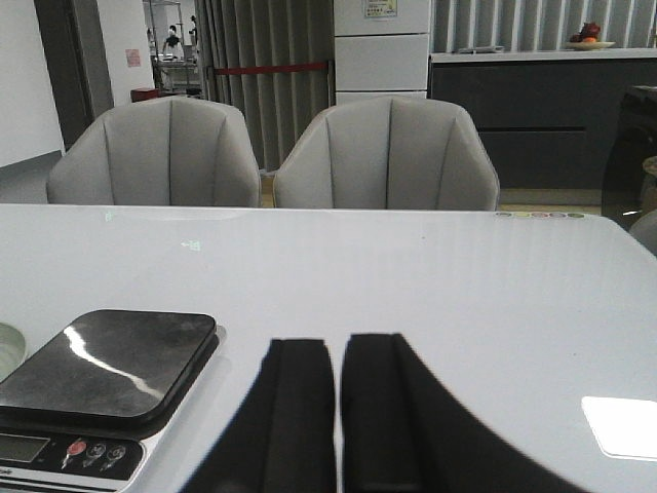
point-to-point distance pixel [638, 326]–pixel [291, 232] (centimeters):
47.3
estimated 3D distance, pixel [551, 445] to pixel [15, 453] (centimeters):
36.8
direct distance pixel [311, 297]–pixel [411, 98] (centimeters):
73.8
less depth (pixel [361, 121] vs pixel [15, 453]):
pixel [15, 453]
